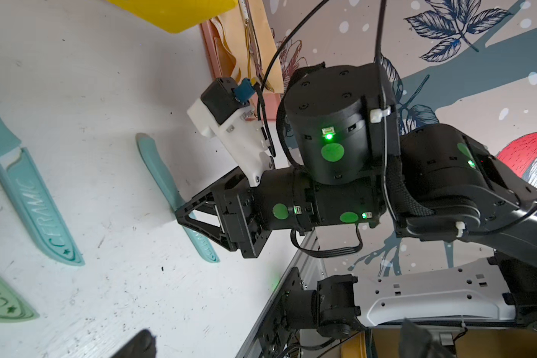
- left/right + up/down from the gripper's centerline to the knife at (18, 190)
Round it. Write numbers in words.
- left: seventeen centimetres, up: one centimetre
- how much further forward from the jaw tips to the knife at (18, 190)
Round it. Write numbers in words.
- nine centimetres
